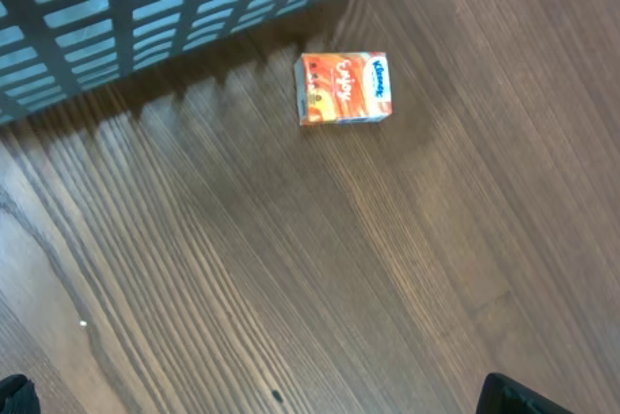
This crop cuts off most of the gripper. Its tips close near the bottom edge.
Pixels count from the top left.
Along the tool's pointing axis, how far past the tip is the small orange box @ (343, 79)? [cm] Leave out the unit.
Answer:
29.7
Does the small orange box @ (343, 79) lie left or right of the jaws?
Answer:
right
